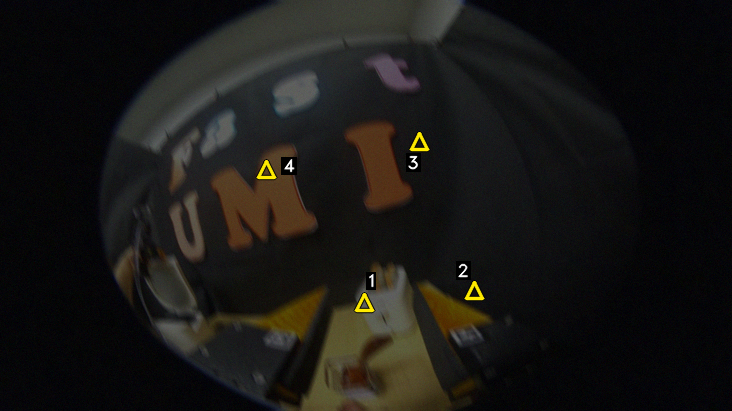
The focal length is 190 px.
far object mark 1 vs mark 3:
Mark 3
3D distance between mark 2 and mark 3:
0.698 m
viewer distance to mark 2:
0.583 m
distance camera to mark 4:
0.540 m
